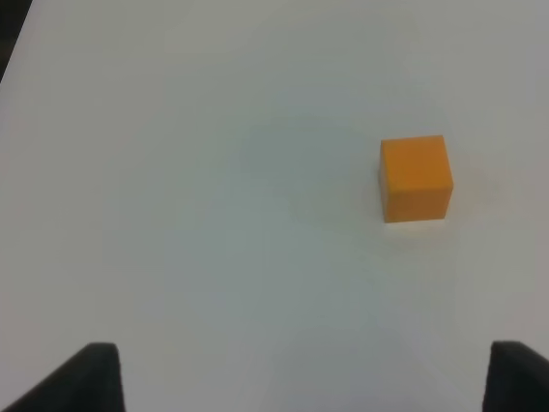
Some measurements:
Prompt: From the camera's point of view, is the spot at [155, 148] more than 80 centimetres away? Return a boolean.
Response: false

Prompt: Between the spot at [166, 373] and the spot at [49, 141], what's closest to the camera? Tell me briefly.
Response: The spot at [166, 373] is closer to the camera.

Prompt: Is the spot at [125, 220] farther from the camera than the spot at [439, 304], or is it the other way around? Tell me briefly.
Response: Farther: the spot at [125, 220]

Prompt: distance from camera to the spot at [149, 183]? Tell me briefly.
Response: That's 43 centimetres.

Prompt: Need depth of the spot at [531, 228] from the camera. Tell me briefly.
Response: Somewhere near 38 centimetres.

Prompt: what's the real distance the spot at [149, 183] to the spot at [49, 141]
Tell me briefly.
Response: It's about 9 centimetres.

